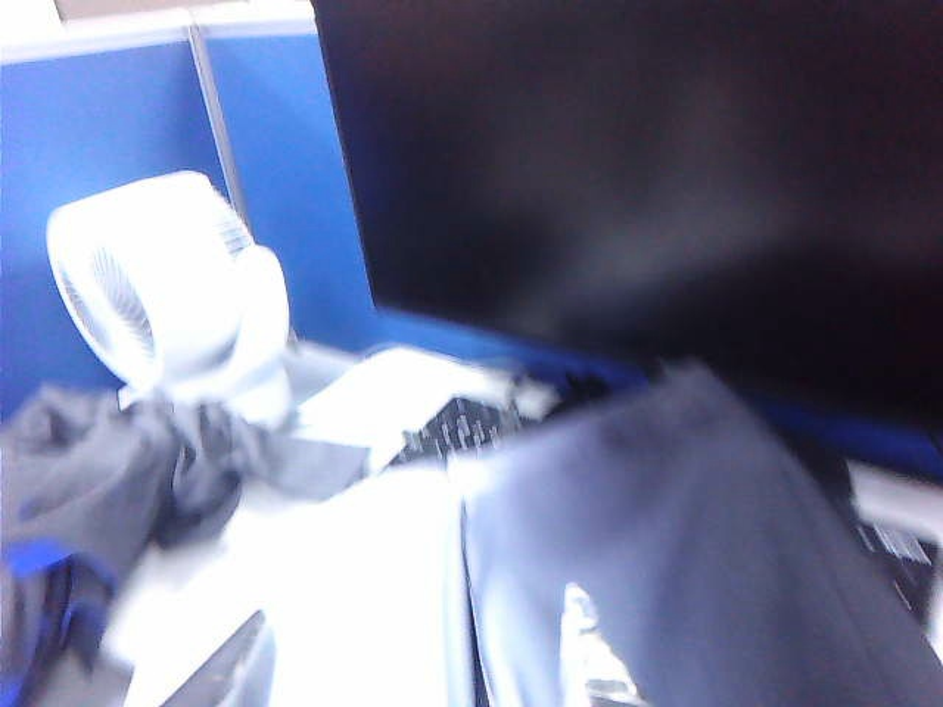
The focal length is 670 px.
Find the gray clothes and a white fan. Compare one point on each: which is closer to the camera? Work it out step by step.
Gray clothes: at (90, 486), depth ≈ 49.6 cm
White fan: at (170, 296), depth ≈ 66.8 cm
Compare the depths: 49.6 < 66.8
Closer to the camera: gray clothes
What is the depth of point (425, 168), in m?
0.543
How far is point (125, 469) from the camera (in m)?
0.509
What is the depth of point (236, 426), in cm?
61.9
